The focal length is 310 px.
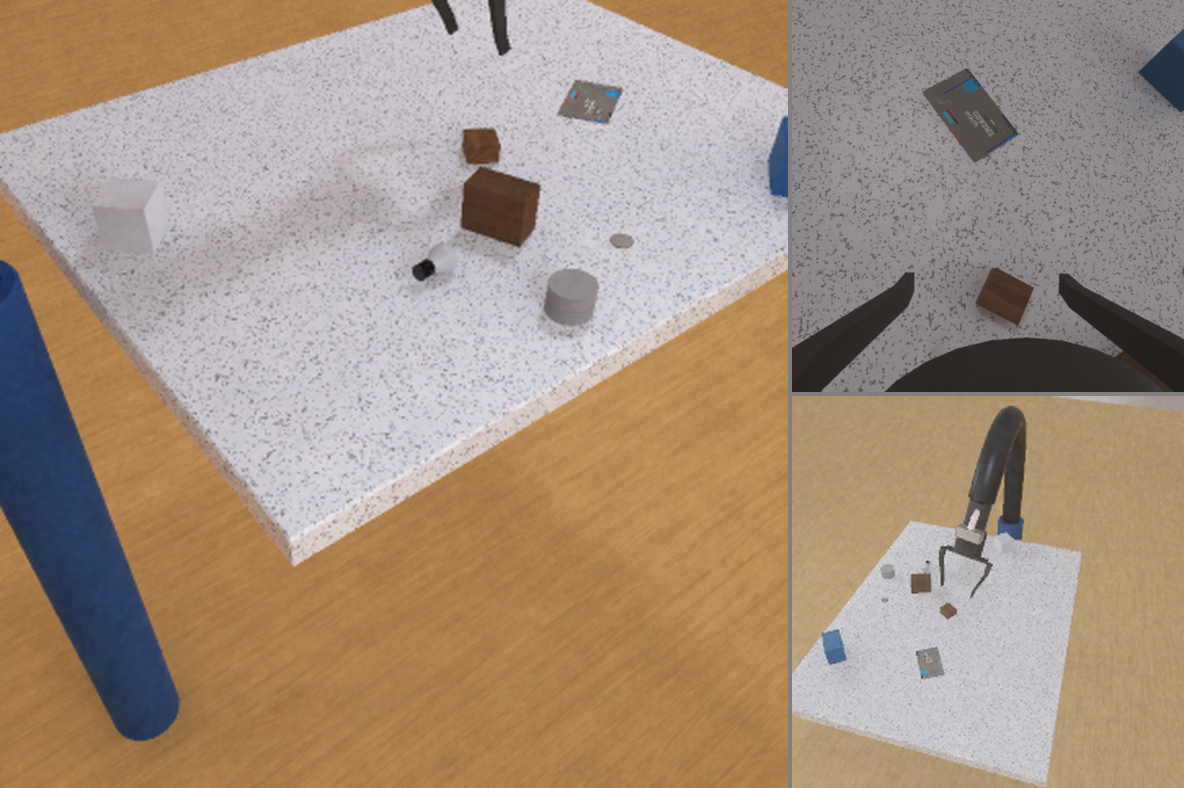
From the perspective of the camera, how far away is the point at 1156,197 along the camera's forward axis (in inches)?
12.22

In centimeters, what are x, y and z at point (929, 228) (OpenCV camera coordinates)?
(-5.0, 2.8, 26.0)

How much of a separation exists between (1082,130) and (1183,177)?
0.113 m

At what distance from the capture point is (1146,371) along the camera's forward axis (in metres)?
0.225

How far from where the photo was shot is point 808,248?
0.779 feet

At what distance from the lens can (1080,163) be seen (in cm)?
30.4

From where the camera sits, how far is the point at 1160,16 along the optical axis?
0.376 meters

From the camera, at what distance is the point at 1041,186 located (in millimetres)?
290

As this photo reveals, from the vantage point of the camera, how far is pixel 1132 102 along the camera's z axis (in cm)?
33.5

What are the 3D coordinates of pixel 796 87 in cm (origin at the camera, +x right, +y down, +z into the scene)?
(-17.3, -9.8, 26.9)

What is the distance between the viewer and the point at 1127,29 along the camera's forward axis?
1.184 feet

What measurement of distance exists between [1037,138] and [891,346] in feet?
0.728

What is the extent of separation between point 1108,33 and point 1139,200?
0.635ft

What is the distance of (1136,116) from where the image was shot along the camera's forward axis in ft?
1.086

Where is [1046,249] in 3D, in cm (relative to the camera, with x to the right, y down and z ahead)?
(5.1, 4.7, 27.5)
